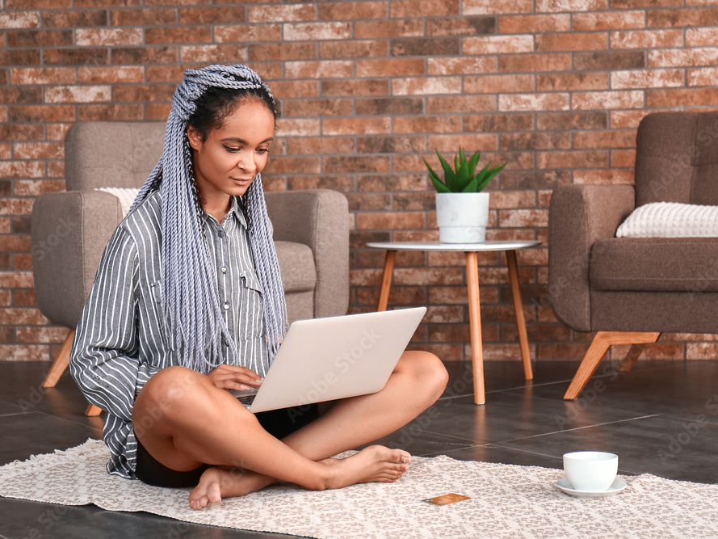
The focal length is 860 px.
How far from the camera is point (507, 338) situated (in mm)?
3281

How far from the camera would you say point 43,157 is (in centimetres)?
339

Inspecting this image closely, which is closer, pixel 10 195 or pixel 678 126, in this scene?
pixel 678 126

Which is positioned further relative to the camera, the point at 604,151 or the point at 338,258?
the point at 604,151

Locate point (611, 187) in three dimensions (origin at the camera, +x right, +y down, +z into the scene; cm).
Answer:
(78, -25, 264)

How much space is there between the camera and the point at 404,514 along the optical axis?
1425mm

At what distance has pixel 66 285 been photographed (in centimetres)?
242

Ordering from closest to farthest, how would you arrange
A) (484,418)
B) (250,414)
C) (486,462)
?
(250,414) → (486,462) → (484,418)

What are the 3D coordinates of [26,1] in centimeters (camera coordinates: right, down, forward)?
(-129, -104, 336)

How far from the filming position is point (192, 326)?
149 cm

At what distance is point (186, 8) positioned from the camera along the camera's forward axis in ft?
11.0

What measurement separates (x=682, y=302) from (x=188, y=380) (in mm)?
1515

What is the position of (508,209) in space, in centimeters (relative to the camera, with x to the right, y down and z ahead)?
(57, -23, 327)

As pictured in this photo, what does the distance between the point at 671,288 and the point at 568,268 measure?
283 mm

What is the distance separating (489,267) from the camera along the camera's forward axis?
10.8ft

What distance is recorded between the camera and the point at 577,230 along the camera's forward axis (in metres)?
2.43

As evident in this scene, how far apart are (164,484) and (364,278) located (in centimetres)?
184

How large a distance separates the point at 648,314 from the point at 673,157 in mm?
741

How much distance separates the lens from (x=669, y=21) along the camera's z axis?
124 inches

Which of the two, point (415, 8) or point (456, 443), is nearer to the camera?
point (456, 443)

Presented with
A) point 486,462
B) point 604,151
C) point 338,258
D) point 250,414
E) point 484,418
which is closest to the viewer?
point 250,414

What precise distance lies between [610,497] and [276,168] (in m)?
2.16

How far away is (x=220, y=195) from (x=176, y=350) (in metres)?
0.29
